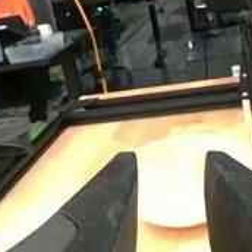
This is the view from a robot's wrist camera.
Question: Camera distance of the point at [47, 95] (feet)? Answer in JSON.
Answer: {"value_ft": 9.5}

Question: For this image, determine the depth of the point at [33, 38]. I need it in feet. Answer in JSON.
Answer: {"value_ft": 7.4}

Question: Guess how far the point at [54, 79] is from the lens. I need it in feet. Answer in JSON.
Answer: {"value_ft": 9.5}

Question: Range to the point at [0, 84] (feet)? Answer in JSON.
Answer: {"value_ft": 8.7}

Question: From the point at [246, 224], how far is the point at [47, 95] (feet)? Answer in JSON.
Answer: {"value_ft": 9.4}

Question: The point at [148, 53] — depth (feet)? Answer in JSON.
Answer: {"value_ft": 11.7}

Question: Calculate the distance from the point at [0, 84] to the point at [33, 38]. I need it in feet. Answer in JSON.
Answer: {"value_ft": 1.6}

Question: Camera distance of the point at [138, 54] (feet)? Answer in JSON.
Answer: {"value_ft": 11.7}

